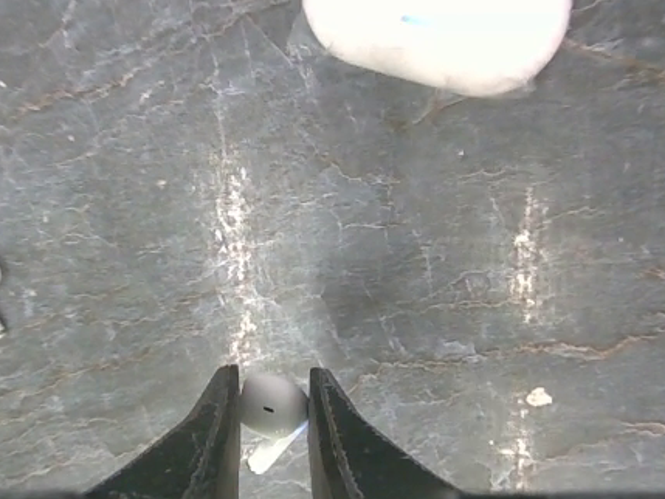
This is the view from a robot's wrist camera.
the surface at column 349, row 481 distance from viewpoint (inches): 3
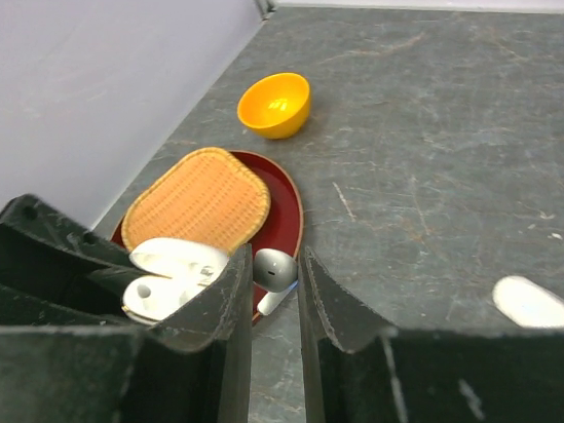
the surface at column 88, row 287 distance from viewpoint (inches): 9
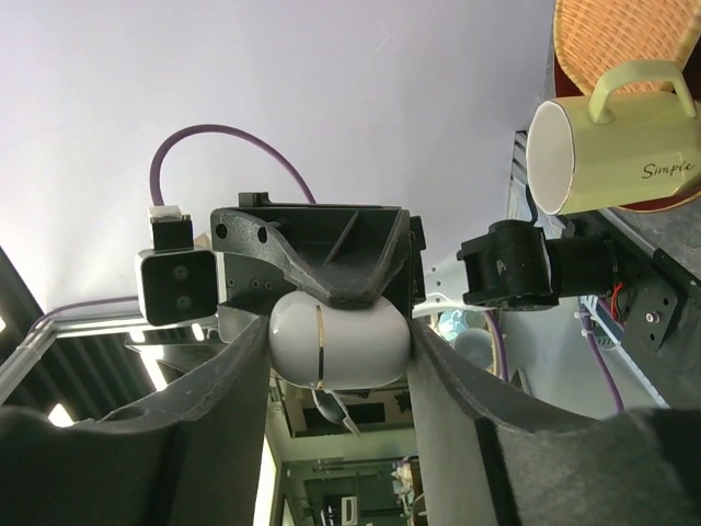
the surface at column 638, row 274 distance from viewpoint (inches): 15
